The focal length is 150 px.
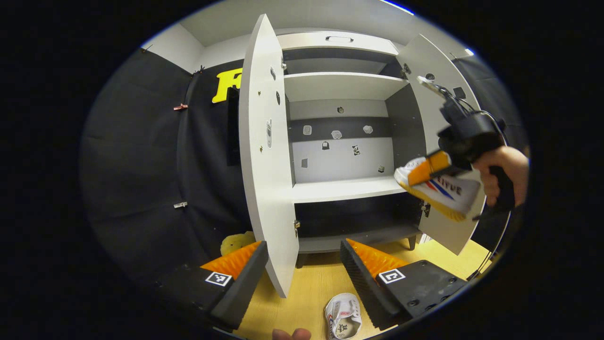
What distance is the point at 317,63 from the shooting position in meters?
0.515

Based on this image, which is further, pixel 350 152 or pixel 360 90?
pixel 350 152

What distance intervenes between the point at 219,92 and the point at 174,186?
745 mm

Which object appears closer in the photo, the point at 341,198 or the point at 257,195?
the point at 257,195

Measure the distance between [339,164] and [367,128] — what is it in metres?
0.242

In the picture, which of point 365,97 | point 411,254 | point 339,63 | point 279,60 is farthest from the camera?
point 365,97

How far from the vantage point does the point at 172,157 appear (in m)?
0.668

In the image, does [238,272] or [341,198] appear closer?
[238,272]

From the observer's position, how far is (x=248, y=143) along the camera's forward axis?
174 mm

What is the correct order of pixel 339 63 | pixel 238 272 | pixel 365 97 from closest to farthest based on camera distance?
pixel 238 272 < pixel 339 63 < pixel 365 97

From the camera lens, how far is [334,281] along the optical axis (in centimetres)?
36.6

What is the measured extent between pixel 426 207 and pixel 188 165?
1206 mm

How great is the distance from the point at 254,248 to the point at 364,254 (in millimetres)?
106

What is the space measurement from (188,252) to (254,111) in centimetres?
102.2

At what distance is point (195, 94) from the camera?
29.61 inches

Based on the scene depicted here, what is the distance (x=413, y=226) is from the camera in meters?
0.426

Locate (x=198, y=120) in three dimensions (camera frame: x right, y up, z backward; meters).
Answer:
(-0.673, 0.379, -0.762)

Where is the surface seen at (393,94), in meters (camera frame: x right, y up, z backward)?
(0.420, 0.400, -0.507)

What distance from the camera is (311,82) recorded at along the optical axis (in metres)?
0.461

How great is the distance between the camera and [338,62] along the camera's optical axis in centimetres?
50.1

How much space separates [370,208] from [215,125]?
3.399 feet

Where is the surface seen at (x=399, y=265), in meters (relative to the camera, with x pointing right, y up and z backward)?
(0.074, -0.081, -0.075)

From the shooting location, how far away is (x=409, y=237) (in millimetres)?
415
